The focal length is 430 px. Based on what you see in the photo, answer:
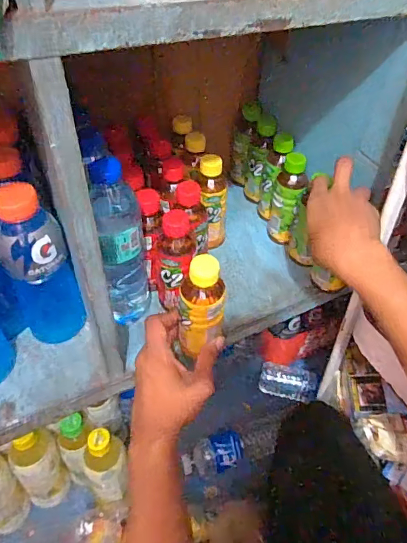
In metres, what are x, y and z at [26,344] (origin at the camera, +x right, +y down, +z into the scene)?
(-0.209, 0.082, 0.559)

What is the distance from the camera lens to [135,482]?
17.35 inches

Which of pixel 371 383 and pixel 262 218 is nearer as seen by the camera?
pixel 371 383

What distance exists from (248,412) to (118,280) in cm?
45.1

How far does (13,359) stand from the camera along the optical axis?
54.9 cm

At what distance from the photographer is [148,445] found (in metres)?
0.45

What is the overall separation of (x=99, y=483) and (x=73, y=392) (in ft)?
0.78

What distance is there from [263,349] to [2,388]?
52.4 cm

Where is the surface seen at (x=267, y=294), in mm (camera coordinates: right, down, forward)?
(90, 28, 599)

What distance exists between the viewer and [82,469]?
698 mm

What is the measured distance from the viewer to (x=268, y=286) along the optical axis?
2.004 feet

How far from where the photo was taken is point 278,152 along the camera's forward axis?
622mm

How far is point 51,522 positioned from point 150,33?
0.80m

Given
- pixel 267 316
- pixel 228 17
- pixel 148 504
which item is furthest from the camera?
pixel 267 316

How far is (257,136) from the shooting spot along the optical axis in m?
0.66

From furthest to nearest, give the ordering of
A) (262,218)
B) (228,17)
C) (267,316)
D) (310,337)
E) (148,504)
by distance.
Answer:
(310,337)
(262,218)
(267,316)
(148,504)
(228,17)

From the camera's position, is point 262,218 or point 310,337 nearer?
point 262,218

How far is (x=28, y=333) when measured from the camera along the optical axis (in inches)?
22.30

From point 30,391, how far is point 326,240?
1.191 feet

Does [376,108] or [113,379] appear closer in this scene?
[376,108]

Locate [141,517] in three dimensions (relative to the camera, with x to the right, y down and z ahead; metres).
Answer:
(-0.050, 0.207, 0.414)

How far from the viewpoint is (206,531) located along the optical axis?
0.72 m

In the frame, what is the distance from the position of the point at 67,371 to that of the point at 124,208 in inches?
8.33
